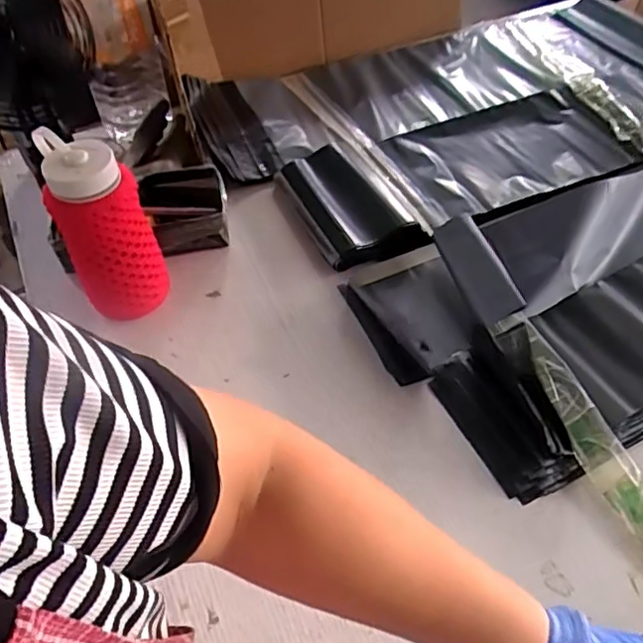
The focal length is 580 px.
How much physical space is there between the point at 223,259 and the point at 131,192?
181 mm

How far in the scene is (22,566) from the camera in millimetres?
185

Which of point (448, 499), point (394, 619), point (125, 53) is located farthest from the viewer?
point (125, 53)

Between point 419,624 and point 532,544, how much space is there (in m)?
0.24

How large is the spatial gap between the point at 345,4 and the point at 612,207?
532 mm

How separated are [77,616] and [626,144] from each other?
0.93 m

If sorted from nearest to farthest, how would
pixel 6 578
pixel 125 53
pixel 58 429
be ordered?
pixel 6 578 < pixel 58 429 < pixel 125 53

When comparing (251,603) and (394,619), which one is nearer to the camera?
(394,619)

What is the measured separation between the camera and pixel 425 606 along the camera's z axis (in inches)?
13.32

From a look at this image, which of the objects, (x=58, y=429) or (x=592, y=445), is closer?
(x=58, y=429)

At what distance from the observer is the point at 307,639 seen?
1.617 ft

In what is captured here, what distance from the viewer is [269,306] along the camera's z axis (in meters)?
0.72

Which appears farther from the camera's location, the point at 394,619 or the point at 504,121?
the point at 504,121

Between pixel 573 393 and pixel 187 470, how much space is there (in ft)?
1.59

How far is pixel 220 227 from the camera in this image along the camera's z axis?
743 mm

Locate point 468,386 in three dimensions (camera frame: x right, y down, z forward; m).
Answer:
(0.158, 0.070, 0.626)

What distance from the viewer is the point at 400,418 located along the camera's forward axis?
623 millimetres

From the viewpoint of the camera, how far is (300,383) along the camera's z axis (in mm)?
657

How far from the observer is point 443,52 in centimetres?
104.2

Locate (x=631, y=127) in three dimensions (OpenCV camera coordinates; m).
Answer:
(0.470, -0.294, 0.883)

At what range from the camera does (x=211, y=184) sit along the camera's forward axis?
2.678 feet

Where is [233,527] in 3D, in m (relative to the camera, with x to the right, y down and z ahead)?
(-0.048, 0.113, 0.319)

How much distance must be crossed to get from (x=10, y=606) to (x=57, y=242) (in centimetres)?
62.7
